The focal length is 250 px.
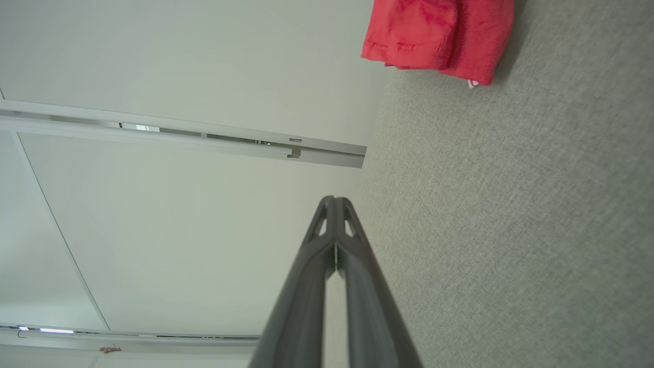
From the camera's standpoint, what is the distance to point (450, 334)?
186mm

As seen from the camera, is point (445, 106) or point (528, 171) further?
point (445, 106)

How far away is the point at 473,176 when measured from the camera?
0.581ft

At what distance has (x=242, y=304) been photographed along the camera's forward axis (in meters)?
0.71

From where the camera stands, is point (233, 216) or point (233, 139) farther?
point (233, 216)

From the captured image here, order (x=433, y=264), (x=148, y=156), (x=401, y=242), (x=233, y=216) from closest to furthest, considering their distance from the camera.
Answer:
(x=433, y=264) → (x=401, y=242) → (x=148, y=156) → (x=233, y=216)

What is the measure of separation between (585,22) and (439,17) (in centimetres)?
7.1

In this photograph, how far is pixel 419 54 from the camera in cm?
16.0

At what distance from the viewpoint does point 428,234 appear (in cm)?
22.1

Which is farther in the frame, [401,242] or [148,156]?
[148,156]

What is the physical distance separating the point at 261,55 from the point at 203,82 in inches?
4.59

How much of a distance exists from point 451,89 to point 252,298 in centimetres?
73.4

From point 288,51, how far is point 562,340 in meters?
0.51

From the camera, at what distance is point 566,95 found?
12.1 centimetres

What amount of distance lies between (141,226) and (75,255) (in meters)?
0.22

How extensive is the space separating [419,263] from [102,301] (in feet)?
2.96

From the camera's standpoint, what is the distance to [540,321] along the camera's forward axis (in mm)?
126

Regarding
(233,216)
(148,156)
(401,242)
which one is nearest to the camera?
(401,242)

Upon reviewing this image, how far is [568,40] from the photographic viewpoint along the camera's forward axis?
4.79 inches

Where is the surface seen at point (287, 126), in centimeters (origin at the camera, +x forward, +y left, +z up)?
(52.4, 7.8, 11.4)

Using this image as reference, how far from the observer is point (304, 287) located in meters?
0.06

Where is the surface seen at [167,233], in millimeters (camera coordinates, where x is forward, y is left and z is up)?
(605, 382, -126)

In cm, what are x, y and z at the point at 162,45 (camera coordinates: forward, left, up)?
(42.9, 28.3, 23.7)
